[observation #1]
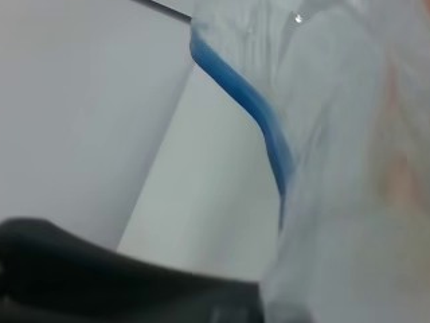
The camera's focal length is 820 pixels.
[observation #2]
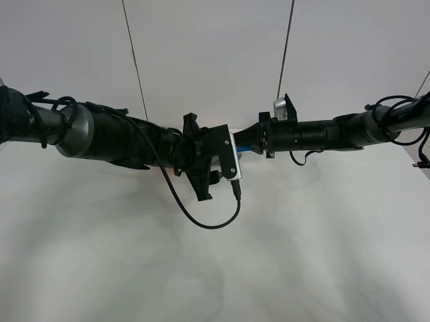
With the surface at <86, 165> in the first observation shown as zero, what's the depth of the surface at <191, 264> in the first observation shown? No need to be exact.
Something like -196mm.
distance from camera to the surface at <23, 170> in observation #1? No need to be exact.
Roughly 777mm.
